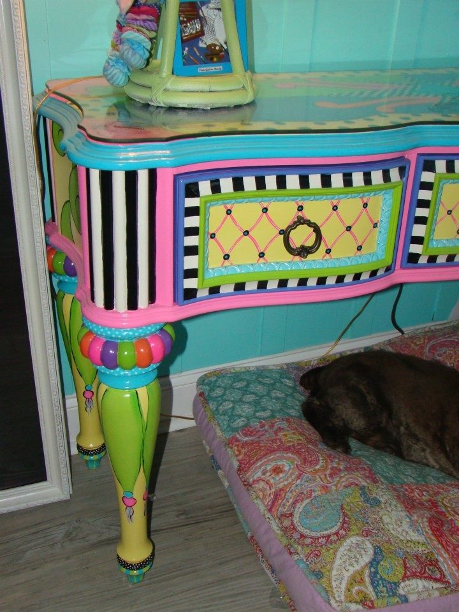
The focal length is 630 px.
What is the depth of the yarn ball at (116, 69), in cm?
99.3
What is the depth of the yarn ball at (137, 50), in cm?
94.0
